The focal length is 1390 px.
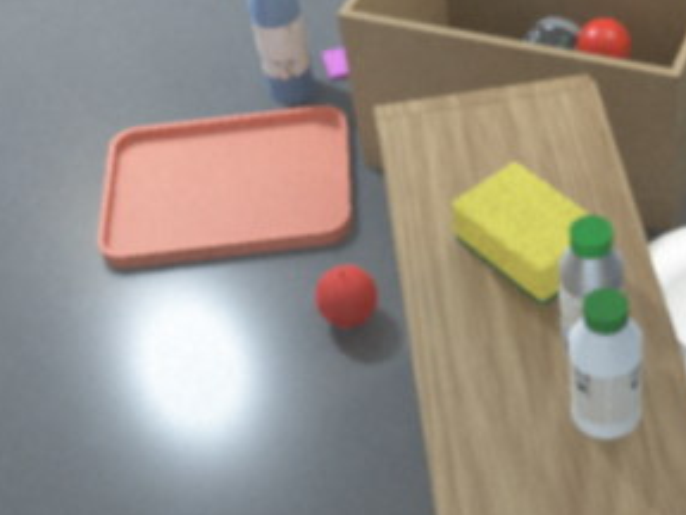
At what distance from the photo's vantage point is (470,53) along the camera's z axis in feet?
4.840

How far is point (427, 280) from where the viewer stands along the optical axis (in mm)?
1069

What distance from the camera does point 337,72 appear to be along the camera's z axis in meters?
1.795

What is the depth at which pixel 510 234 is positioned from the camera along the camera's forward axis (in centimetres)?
103.3

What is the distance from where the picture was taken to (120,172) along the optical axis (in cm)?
172.4

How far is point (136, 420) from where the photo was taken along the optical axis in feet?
4.760

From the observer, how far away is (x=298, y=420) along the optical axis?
141.9 centimetres

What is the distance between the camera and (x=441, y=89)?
1.531m

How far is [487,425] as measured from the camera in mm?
963
